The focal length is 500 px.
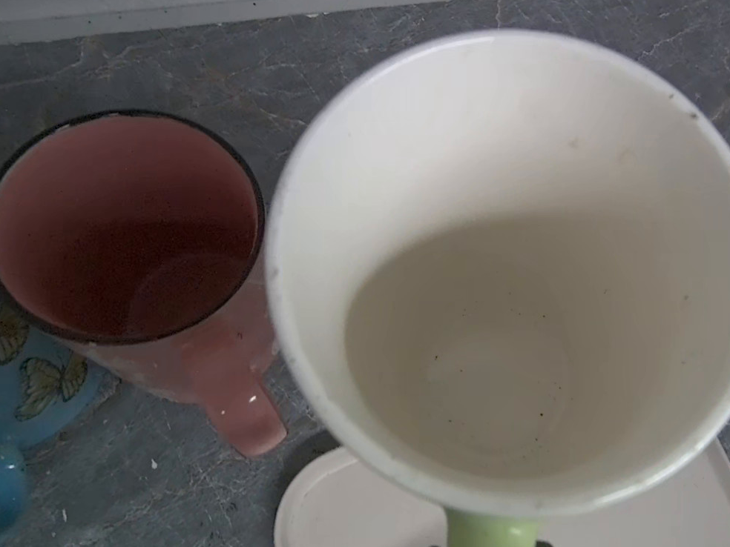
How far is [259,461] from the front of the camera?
0.938 feet

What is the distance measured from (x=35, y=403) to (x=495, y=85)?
0.778ft

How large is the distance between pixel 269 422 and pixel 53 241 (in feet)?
0.342

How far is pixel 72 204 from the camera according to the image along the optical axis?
0.227 meters

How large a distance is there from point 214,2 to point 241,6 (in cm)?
2.1

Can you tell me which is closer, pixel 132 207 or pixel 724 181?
pixel 724 181

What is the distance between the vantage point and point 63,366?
0.834ft

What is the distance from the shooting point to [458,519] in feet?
0.245

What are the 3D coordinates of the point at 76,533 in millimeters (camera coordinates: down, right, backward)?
(116, -130, -273)

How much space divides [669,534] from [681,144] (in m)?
0.291

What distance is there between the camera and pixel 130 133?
22.1 centimetres

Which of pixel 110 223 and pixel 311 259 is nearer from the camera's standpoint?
pixel 311 259

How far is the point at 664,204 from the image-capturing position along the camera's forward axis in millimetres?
88

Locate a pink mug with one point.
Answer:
(125, 243)

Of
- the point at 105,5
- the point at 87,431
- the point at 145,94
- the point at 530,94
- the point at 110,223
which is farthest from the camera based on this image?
the point at 105,5

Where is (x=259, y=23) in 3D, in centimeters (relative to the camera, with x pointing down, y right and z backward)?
(-16.6, -6.8, -39.3)

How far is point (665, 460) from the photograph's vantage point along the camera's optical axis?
5.8 cm

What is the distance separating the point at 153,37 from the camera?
0.383m
